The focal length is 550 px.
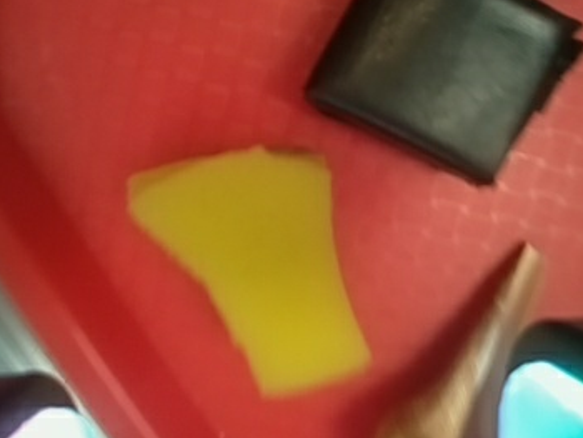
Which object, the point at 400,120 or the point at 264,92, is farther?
the point at 264,92

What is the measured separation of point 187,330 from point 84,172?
0.164 feet

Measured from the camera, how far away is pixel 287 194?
113mm

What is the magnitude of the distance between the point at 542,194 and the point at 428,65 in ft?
0.175

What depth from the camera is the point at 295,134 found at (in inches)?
5.53

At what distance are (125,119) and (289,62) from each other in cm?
4.5

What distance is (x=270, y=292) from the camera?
0.116 meters

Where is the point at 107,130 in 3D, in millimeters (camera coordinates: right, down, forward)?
(-48, -23, 142)

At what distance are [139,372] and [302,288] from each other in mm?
56

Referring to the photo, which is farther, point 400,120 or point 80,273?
point 80,273

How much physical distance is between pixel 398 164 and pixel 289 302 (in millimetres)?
49

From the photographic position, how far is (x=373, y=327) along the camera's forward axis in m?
0.148

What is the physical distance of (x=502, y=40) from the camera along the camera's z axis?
0.367 ft

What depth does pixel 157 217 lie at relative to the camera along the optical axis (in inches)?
4.51

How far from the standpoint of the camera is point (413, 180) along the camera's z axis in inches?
5.58

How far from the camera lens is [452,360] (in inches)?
5.90

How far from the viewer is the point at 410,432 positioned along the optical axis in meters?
0.133

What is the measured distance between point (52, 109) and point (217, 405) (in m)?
0.091

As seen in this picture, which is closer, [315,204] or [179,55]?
[315,204]

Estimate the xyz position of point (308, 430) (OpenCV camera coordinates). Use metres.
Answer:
(0.005, 0.059, 0.154)

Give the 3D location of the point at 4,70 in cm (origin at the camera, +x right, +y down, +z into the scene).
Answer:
(-7.5, -3.8, 13.9)
